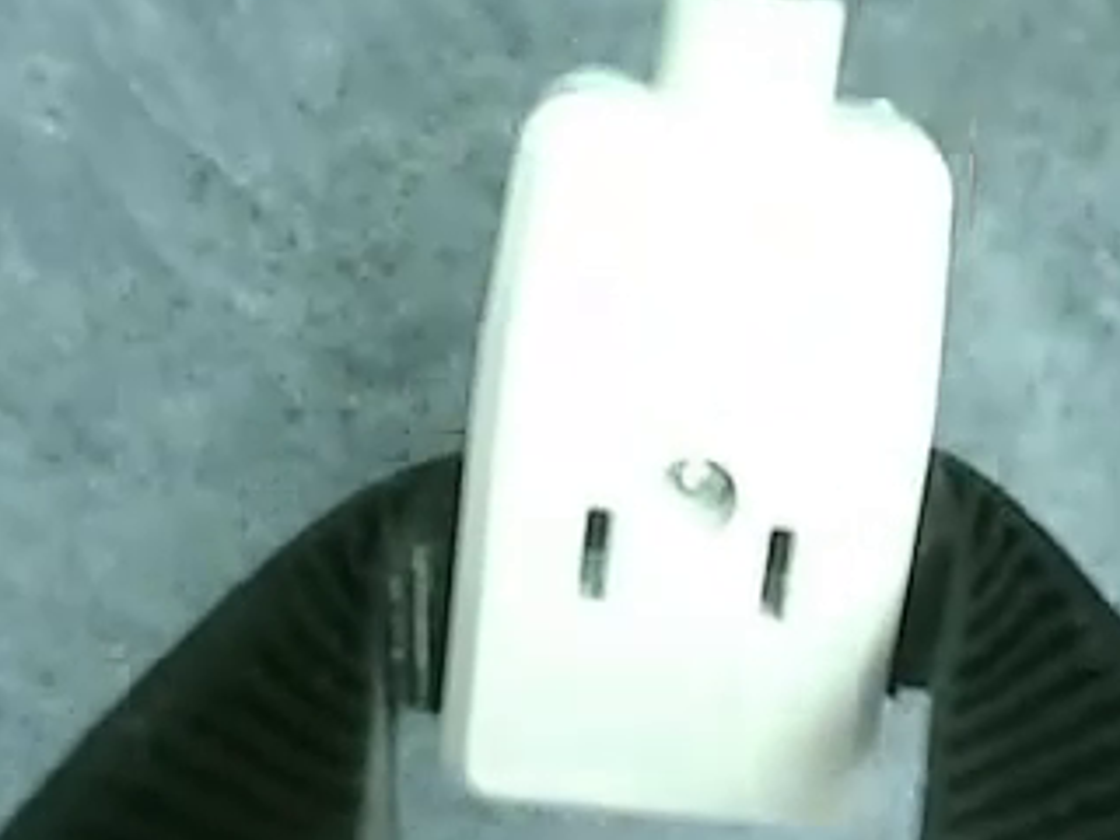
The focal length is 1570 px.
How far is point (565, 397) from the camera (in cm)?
11.2
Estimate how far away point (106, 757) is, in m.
0.089
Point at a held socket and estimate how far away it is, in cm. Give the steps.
Location: (691, 281)
Edge pixels: (473, 376), (932, 427)
Apparent size = √((932 − 473)² + (427 − 376)²) = 462 px
Physical size ≈ 3.3 cm
Depth = focal length × physical size ÷ apparent size = 1570 × 3.3 ÷ 462 = 11.2 cm
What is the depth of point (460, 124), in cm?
16.6
